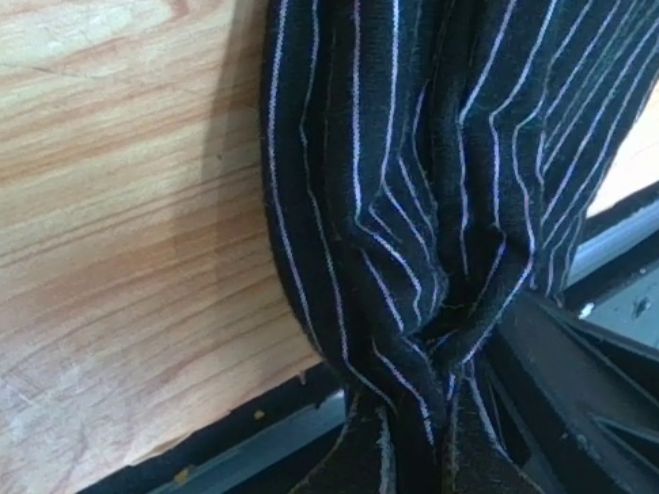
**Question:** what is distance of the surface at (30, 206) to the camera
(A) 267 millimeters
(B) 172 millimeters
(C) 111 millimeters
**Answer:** (C) 111 millimeters

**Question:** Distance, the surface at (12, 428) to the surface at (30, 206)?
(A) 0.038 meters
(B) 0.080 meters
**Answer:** (A) 0.038 meters

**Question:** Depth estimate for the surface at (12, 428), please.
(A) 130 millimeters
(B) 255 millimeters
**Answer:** (A) 130 millimeters

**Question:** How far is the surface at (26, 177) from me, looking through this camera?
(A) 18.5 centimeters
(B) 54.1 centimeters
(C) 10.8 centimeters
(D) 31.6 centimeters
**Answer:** (C) 10.8 centimeters

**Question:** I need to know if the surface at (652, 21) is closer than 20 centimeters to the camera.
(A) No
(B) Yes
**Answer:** (B) Yes

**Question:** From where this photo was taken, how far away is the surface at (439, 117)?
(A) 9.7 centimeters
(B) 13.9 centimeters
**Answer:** (B) 13.9 centimeters

